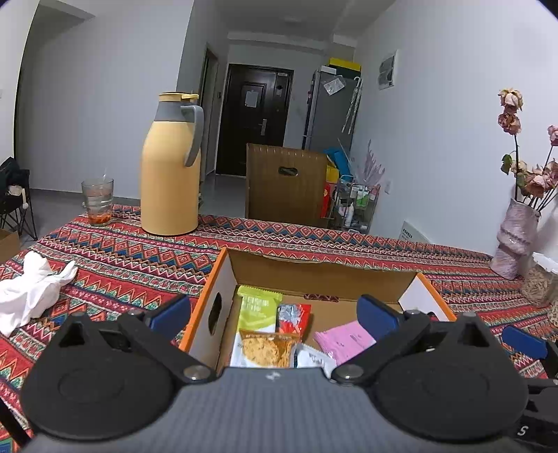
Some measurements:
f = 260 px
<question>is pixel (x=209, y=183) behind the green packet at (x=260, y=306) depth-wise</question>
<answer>Yes.</answer>
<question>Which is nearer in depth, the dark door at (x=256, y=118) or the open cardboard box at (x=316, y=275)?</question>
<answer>It's the open cardboard box.</answer>
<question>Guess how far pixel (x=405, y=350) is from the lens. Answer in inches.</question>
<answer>Pixel (x=405, y=350) sits about 2.7 inches away.</answer>
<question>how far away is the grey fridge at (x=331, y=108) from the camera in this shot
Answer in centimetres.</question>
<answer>275.3 centimetres from the camera.</answer>
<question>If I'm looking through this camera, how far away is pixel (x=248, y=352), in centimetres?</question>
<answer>I'd estimate 22.6 centimetres.</answer>
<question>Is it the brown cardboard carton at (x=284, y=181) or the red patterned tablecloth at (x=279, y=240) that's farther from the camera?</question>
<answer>Looks like the brown cardboard carton.</answer>
